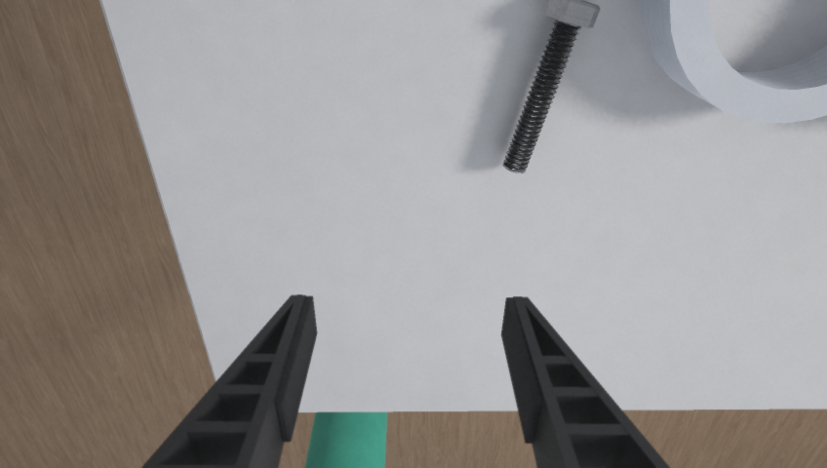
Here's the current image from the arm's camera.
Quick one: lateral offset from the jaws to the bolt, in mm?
49 millimetres to the right
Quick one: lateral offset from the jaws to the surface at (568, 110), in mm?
62 millimetres to the right
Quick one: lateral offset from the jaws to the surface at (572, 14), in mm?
54 millimetres to the right
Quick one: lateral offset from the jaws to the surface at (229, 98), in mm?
70 millimetres to the left
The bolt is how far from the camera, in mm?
177 millimetres
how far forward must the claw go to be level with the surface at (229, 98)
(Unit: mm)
98 millimetres
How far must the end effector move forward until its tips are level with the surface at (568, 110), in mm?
99 millimetres
